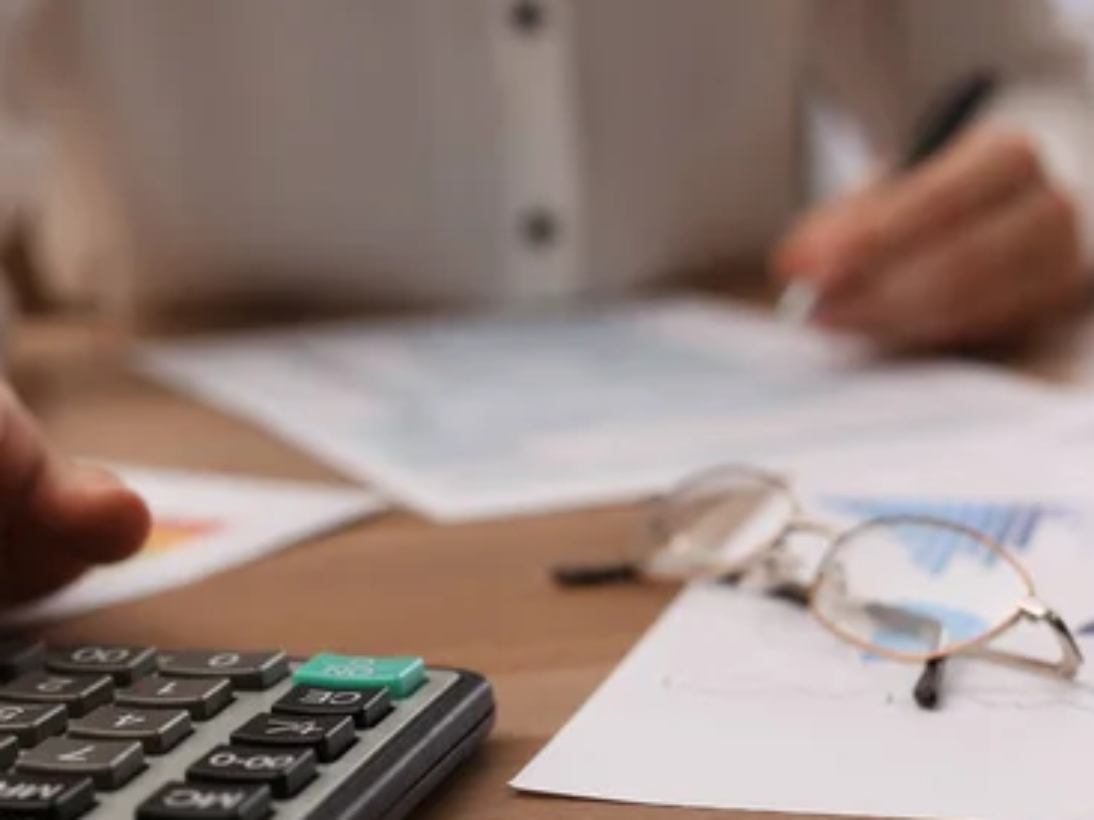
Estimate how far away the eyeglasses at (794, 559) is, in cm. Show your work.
Endpoints: (646, 515), (1080, 662)
Real size ≈ 12.1 cm
Size in the image = √((1080 - 646)² + (662 - 515)²) = 458 px
Focal length ≈ 2080 px
Depth = focal length × real size / size in the image = 2080 × 12.1 / 458 = 55.0 cm
